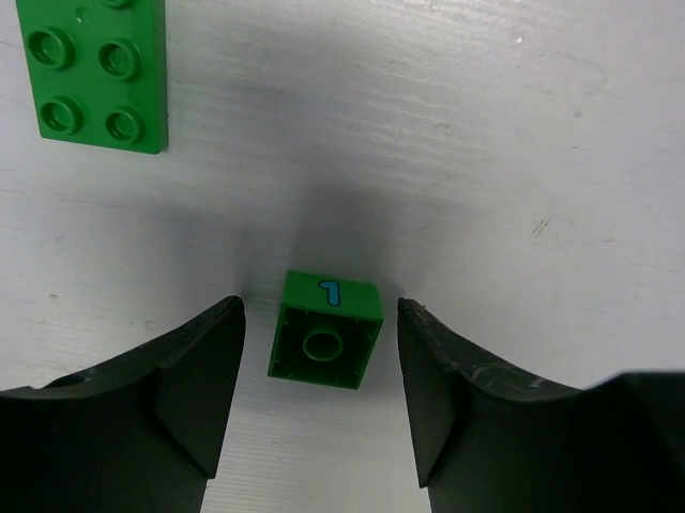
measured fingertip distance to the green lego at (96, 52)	98 millimeters
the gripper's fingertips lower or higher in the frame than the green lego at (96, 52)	lower
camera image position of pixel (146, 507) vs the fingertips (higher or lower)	lower
